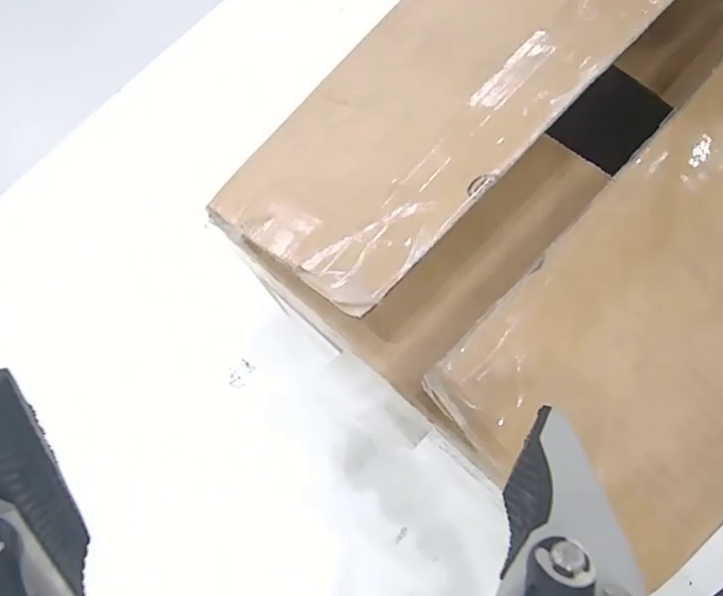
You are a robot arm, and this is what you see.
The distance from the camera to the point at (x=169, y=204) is 0.421 metres.
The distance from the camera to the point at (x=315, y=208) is 0.224 metres.
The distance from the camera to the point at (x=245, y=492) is 0.351 metres.
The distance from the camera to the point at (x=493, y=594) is 0.326 metres.
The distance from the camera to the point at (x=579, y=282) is 0.207 metres.
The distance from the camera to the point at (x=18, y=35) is 1.268 metres.
